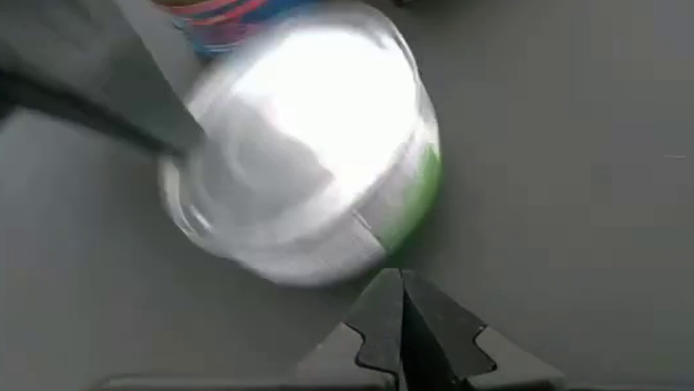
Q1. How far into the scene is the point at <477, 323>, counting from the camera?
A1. 0.073 m.

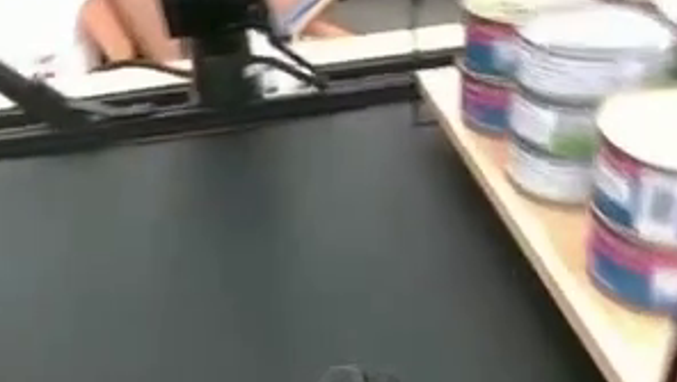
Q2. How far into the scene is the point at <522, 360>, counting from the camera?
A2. 0.400 m.

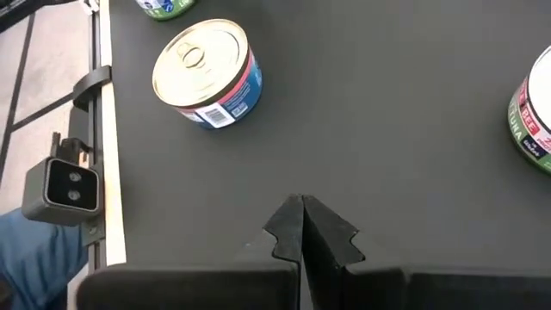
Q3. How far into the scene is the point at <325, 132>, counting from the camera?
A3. 0.212 m.

